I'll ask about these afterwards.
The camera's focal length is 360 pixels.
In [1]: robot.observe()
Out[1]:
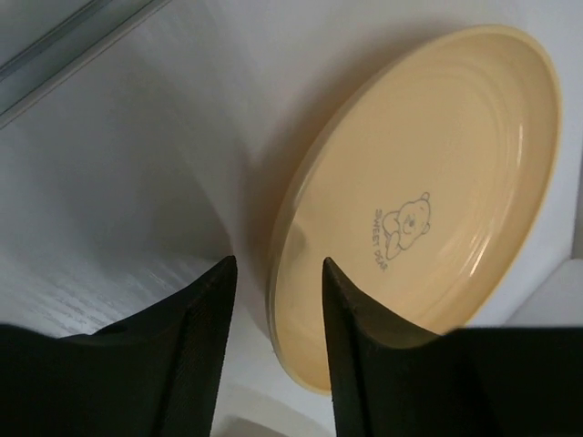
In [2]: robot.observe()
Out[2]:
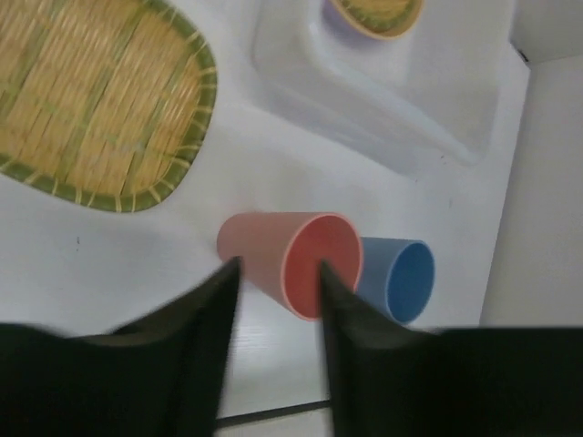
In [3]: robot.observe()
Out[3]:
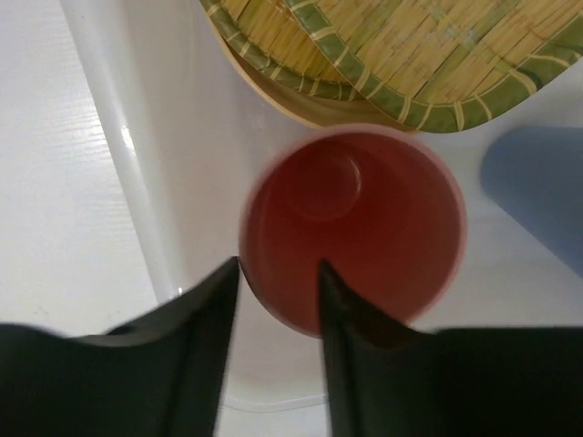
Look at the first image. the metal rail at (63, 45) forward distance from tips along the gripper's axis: 0.6 inches
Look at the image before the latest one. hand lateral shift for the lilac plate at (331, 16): Right: 1.9 inches
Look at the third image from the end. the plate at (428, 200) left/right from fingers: Right: 3.3 inches
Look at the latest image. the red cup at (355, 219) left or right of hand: Right
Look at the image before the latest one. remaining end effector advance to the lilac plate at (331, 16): 14.1 inches
